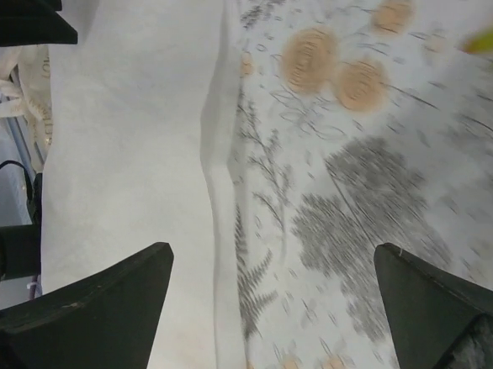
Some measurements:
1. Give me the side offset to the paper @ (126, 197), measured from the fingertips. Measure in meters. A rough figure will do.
0.15 m left
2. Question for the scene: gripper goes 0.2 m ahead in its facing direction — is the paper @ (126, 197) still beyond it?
no
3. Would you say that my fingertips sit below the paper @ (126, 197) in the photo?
yes
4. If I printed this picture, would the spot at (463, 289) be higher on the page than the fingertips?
no
